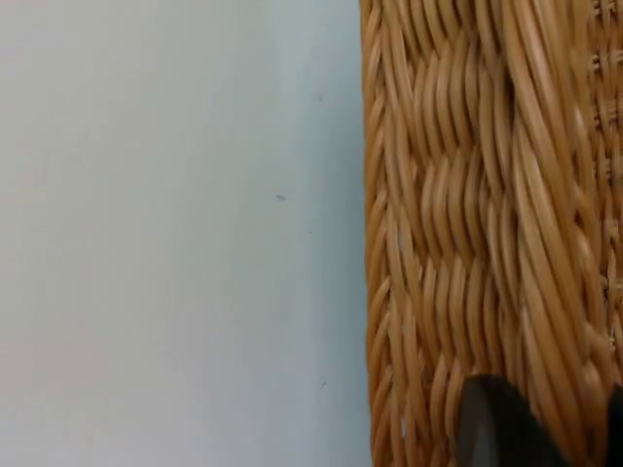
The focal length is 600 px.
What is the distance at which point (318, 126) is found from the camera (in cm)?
37.8

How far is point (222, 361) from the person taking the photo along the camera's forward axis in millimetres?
310

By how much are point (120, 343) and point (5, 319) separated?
0.050 metres

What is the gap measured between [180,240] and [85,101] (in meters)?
0.078

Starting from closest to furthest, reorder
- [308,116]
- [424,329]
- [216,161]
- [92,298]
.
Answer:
[424,329] < [92,298] < [216,161] < [308,116]

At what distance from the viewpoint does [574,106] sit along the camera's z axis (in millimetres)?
113

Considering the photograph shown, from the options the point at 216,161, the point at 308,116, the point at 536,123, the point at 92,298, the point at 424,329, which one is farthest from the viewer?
the point at 308,116

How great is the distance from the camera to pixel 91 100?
10.84 inches

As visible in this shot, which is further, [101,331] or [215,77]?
[215,77]

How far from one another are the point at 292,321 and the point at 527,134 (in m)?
0.249

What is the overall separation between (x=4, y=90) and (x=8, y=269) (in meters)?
0.074

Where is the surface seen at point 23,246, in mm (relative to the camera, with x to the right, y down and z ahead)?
(-120, 1, 248)

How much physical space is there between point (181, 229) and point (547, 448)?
0.241 meters

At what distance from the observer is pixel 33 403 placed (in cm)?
24.5

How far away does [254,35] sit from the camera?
0.348m

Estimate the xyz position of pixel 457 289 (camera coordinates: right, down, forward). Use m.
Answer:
(0.031, 0.010, 0.132)

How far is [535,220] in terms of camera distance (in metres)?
0.111

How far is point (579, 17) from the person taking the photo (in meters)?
0.114

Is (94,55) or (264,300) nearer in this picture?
(94,55)

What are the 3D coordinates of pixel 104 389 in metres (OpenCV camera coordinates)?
(-0.093, 0.064, 0.266)

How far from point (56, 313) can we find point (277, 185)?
0.143 meters

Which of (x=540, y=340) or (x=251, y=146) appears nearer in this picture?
(x=540, y=340)

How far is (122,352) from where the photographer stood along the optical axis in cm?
27.3
